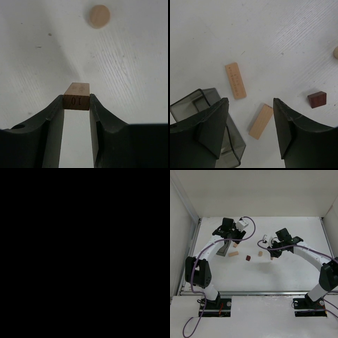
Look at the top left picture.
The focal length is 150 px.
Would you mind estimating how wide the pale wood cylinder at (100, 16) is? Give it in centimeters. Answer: ~3.0 centimeters.
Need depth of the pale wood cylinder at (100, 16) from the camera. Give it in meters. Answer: ~0.208 meters.
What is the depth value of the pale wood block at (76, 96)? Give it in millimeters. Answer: ~133 millimeters.
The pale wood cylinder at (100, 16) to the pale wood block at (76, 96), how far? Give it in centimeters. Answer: ~13.1 centimeters.
